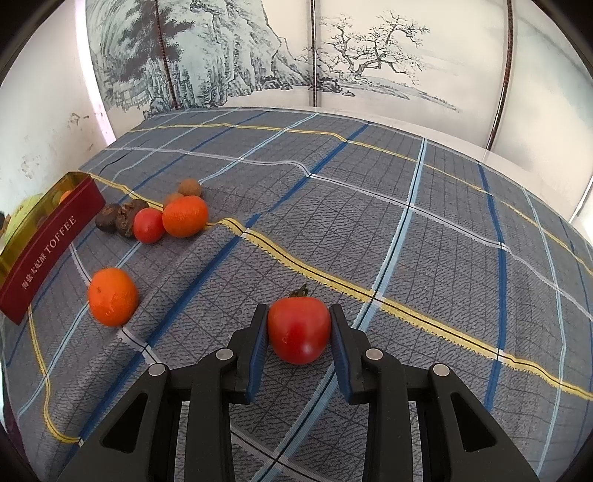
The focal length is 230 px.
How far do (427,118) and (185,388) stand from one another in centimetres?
64.1

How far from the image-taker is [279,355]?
0.101 metres

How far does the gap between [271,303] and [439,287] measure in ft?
0.376

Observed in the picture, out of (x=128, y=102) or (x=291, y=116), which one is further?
(x=128, y=102)

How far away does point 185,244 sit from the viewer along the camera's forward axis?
170 mm

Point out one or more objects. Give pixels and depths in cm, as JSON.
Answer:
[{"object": "plaid counter", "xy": [370, 185], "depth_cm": 21.3}, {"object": "tangerine", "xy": [112, 296], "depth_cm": 10.7}, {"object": "small red tomato", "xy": [148, 225], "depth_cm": 15.7}]

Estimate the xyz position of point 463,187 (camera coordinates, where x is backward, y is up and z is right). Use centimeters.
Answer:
(-21.8, 7.8, 20.4)

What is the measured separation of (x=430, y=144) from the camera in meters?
0.298

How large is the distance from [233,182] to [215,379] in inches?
7.89

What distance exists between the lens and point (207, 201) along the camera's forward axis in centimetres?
20.4

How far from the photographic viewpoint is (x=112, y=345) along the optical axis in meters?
0.097

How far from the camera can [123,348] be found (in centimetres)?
10.1

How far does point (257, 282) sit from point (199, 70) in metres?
0.732

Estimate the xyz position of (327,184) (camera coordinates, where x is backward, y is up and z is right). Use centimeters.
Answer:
(-21.3, 6.4, 2.9)

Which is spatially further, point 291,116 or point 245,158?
point 291,116

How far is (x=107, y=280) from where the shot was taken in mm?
110

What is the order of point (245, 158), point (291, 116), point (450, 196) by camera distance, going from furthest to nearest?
1. point (291, 116)
2. point (245, 158)
3. point (450, 196)

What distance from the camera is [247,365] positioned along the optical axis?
0.236ft
